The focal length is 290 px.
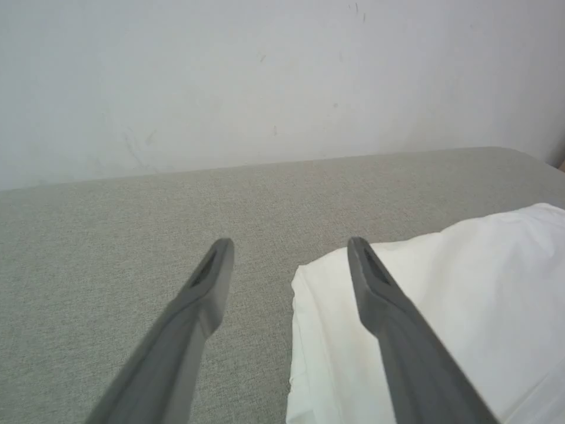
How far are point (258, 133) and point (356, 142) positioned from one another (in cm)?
24.2

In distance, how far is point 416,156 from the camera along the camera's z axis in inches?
20.51

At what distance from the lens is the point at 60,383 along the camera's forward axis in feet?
0.636

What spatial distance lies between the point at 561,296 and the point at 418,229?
14.5 cm

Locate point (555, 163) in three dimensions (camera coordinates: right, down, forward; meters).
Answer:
(1.016, -0.185, 0.978)

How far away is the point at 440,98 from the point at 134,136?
26.82 inches

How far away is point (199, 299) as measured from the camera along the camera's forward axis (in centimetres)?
7.6

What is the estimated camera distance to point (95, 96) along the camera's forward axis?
0.494 metres

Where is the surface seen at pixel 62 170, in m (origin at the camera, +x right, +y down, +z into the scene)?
(-0.407, -0.077, 0.551)

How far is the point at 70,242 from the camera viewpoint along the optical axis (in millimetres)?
303

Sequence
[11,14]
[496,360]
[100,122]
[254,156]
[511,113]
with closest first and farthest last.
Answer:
[496,360]
[11,14]
[100,122]
[254,156]
[511,113]

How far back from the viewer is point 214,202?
14.45 inches

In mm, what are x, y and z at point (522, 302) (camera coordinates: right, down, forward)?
(205, 77, 224)

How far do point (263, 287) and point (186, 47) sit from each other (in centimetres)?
42.9

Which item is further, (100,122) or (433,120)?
(433,120)

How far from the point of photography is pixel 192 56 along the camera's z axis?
495 millimetres

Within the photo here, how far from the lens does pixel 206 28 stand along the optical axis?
0.475 metres

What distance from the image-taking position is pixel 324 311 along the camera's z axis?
7.93 inches

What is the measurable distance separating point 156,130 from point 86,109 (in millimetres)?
111

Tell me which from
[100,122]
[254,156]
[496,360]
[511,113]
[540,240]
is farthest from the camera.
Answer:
[511,113]

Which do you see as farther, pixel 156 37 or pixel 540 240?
pixel 156 37

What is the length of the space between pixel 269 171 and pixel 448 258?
28.2 cm

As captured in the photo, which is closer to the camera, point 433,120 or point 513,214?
point 513,214
